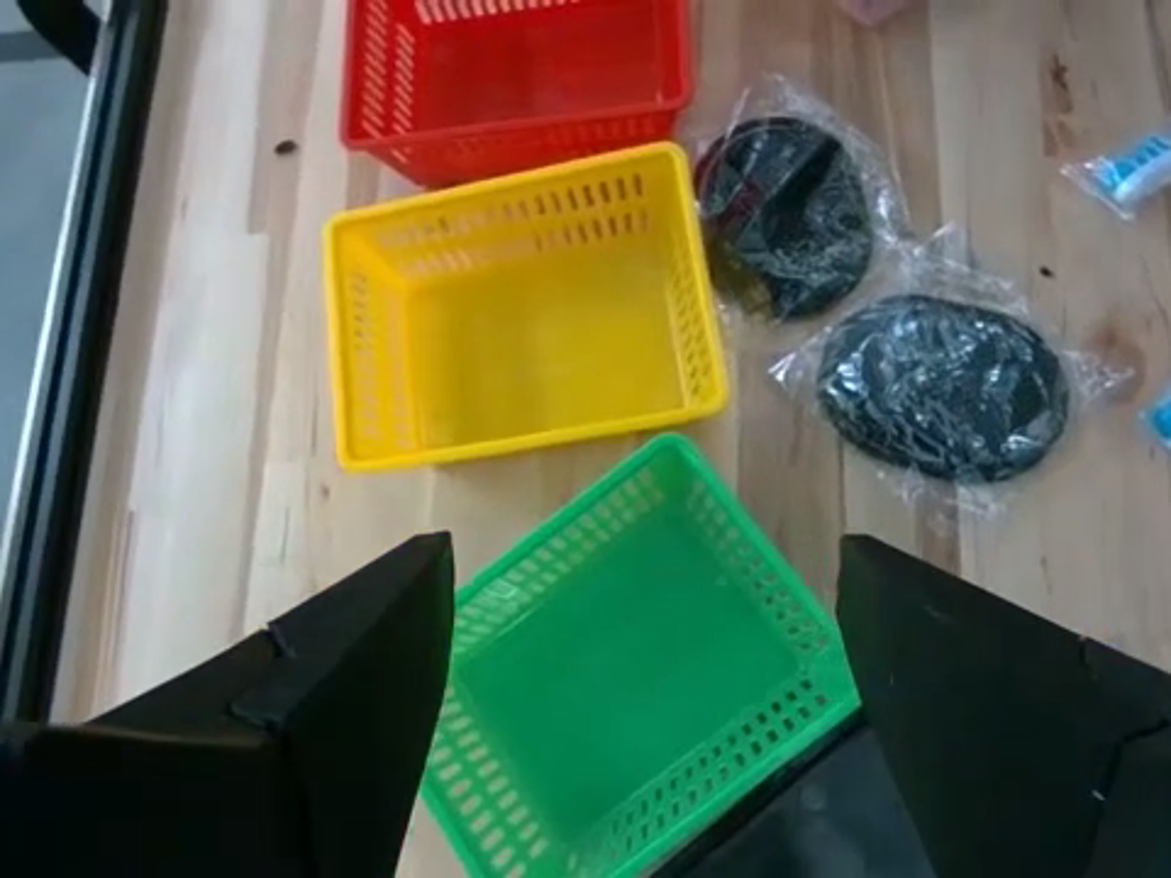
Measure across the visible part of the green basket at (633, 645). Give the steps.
Physical size ≈ 11.4 cm
Opposite edges: (503, 555), (710, 823)
Size in the image = √((710 − 503)² + (823 − 555)²) = 339 px
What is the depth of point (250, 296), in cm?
39.7
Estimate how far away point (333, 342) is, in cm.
31.7
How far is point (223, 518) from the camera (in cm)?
37.3
